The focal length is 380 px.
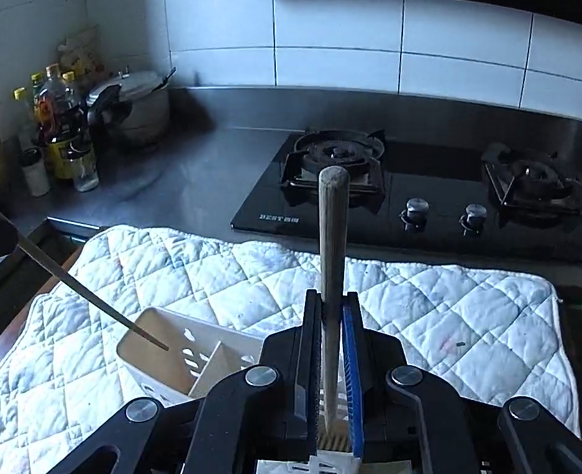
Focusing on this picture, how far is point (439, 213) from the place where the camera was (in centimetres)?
66.7

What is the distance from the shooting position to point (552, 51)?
706 millimetres

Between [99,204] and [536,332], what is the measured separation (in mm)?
833

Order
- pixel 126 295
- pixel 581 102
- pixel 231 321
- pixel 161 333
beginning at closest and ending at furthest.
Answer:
pixel 161 333 → pixel 231 321 → pixel 126 295 → pixel 581 102

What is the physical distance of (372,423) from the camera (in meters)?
0.066

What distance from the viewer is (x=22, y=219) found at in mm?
732

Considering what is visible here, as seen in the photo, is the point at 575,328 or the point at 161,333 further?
the point at 575,328

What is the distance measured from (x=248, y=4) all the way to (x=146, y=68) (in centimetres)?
38.7

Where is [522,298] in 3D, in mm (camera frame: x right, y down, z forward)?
(313, 90, 450)

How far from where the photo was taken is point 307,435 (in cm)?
6.4

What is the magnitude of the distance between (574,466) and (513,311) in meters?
0.469

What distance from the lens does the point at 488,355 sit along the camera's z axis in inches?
15.42

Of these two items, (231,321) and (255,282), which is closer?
(231,321)

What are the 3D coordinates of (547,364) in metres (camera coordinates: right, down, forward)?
(0.300, 0.160, 0.364)

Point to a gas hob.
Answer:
(427, 195)

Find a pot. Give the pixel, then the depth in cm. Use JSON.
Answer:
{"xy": [135, 107], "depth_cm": 88.7}

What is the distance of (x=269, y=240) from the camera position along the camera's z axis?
2.080 feet

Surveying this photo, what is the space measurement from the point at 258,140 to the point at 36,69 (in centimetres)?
70.0

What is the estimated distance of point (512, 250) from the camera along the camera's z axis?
57.3cm
